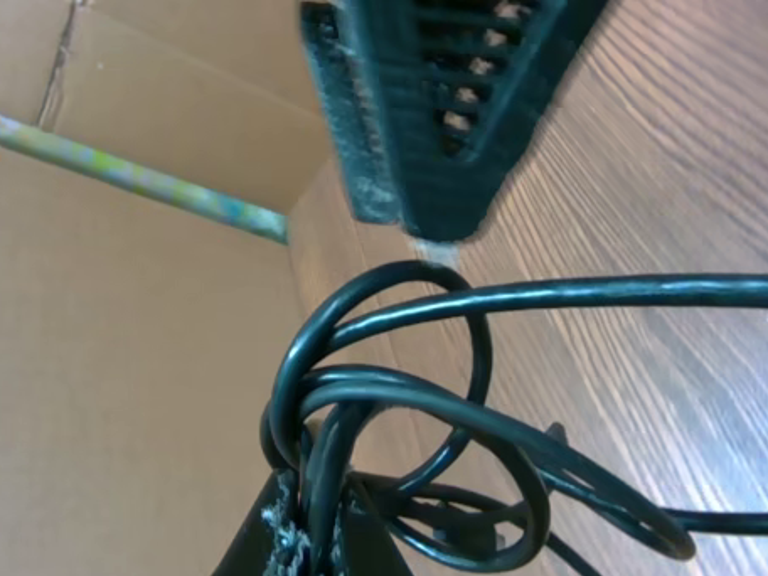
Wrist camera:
Along its longest axis, the cardboard near (154, 106) measures 42 cm.
